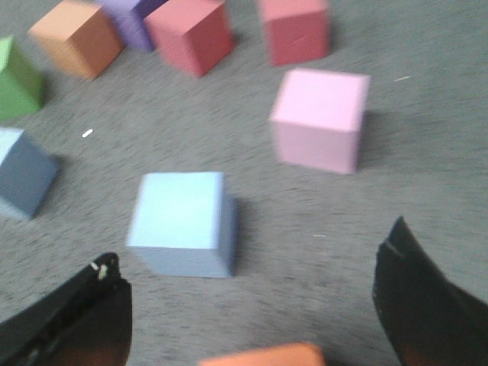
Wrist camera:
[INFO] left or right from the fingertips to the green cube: left
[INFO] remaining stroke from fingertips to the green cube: 30.9 centimetres
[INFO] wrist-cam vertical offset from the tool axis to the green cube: up by 1.9 centimetres
